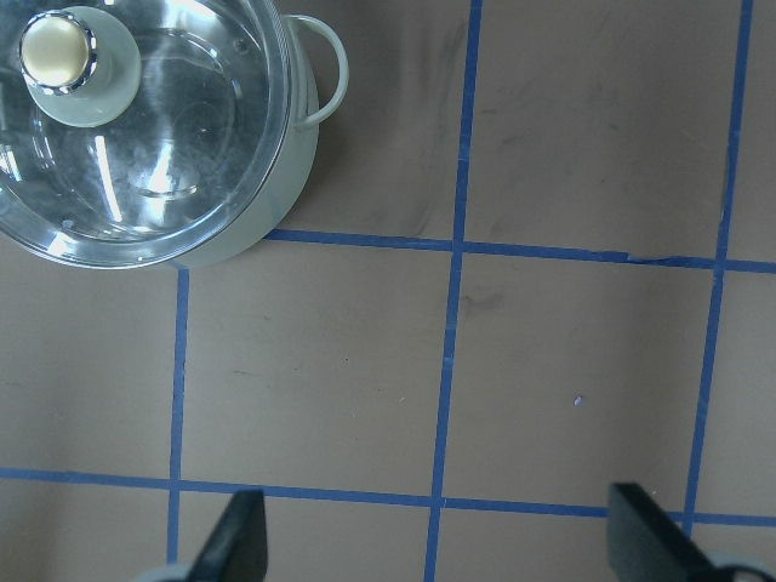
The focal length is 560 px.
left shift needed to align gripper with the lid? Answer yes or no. Yes
